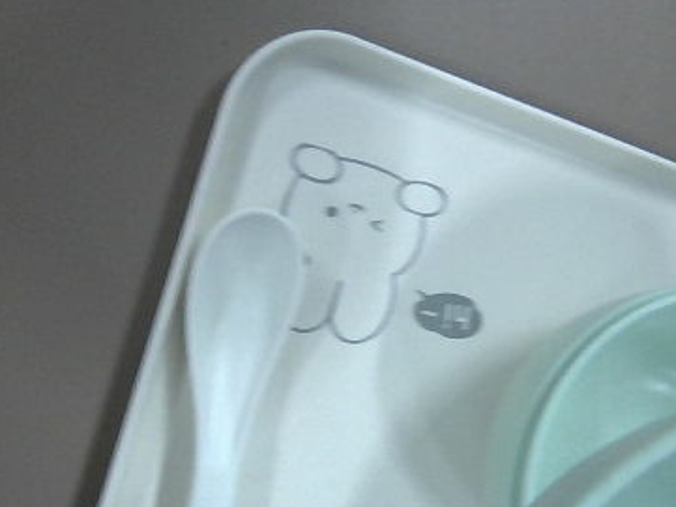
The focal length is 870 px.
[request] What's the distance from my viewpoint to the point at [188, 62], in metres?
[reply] Approx. 0.29 m.
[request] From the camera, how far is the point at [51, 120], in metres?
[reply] Approx. 0.28 m.
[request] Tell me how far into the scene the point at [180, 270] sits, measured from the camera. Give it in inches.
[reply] Approx. 11 in.
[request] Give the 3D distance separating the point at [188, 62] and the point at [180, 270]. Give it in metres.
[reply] Approx. 0.07 m.
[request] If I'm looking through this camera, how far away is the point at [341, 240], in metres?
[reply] Approx. 0.31 m.
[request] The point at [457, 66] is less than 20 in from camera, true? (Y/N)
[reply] Y.
